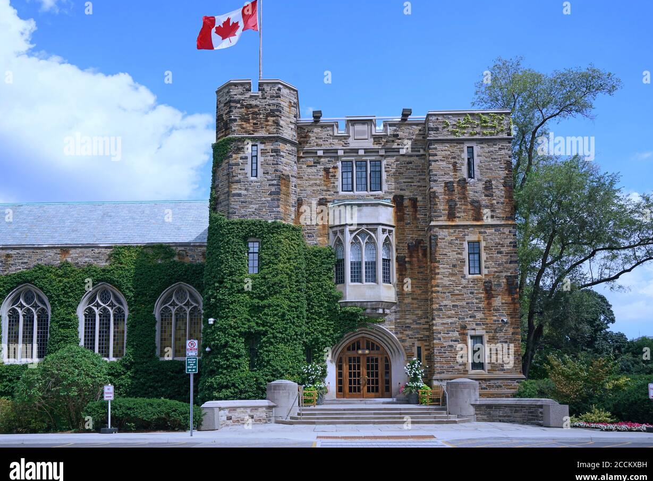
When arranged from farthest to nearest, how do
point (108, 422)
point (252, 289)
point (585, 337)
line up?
1. point (585, 337)
2. point (252, 289)
3. point (108, 422)

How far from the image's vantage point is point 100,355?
28661 mm

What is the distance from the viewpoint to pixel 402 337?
91.7ft

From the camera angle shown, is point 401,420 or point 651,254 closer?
point 401,420

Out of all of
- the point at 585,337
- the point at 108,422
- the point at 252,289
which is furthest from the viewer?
the point at 585,337

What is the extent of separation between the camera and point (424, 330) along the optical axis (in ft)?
91.8

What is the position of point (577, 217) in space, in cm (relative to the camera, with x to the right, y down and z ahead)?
(1001, -93, 2879)

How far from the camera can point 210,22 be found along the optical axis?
27893 mm

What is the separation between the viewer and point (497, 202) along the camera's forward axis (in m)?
28.0

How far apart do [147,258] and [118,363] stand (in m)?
4.39

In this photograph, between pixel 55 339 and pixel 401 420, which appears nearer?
pixel 401 420

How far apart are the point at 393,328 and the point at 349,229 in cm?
420

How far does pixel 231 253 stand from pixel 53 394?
7.86 metres

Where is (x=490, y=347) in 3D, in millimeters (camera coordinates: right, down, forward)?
(6129, 4000, 27028)

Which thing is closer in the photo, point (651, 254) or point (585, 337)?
point (651, 254)

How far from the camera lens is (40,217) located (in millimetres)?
33535

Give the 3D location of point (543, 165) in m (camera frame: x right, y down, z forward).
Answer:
(10.04, -3.47, 33.41)

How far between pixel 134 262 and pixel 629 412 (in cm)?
1937

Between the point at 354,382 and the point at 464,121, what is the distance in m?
11.1

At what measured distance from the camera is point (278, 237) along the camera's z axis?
2708 centimetres

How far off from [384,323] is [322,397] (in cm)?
370

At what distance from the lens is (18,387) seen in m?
25.5

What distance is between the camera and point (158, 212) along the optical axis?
111ft
